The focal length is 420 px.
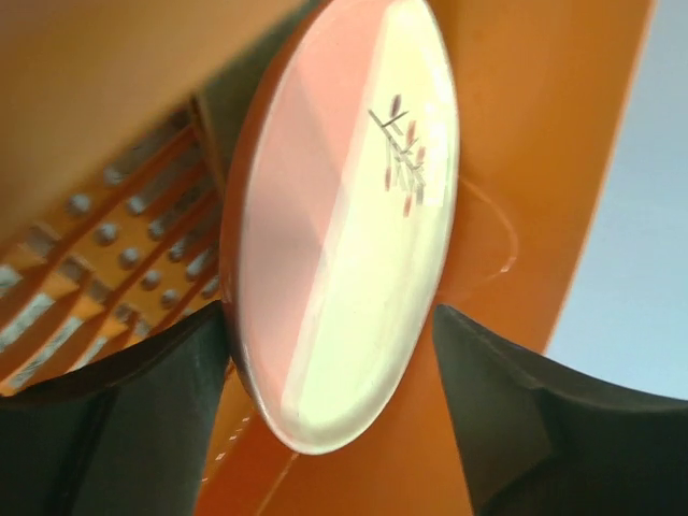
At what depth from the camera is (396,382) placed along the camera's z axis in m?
0.252

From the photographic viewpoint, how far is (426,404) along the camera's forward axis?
26.4 cm

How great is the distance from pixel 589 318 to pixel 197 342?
0.440 metres

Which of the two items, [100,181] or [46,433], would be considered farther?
[100,181]

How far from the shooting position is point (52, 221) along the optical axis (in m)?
0.148

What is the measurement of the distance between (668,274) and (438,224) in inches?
8.91

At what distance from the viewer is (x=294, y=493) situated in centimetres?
24.6

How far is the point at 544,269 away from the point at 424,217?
100mm

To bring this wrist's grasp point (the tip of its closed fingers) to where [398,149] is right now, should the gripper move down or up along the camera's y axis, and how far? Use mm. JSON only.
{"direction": "up", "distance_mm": 73}

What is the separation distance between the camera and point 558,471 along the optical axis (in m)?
0.067

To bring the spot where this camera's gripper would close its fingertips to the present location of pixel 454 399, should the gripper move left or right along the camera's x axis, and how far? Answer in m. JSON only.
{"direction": "right", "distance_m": 0.036}

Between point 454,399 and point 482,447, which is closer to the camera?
point 482,447

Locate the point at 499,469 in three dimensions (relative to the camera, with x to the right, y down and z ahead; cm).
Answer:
(3.6, 4.5, 9.1)

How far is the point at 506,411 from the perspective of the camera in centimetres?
8.6

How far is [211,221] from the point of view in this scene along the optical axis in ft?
0.707

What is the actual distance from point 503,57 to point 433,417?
8.19 inches

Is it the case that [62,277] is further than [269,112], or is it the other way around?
[62,277]

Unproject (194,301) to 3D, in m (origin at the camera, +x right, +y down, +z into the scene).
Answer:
(-0.074, 0.021, 0.219)

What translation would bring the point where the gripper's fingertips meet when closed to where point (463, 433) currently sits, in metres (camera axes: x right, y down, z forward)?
(0.037, 0.029, -0.034)

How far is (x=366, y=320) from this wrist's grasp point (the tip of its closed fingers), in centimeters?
7.4

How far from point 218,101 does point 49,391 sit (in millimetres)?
131

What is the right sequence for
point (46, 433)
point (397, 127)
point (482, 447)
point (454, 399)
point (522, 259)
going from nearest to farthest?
point (46, 433) < point (482, 447) < point (454, 399) < point (397, 127) < point (522, 259)

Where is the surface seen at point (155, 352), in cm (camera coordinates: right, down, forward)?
(-4.1, 2.1, 9.6)

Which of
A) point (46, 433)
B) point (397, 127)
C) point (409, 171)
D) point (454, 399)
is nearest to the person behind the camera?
point (46, 433)

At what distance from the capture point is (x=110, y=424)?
0.071 meters

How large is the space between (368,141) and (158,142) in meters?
0.090

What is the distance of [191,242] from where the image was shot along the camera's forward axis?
208 mm
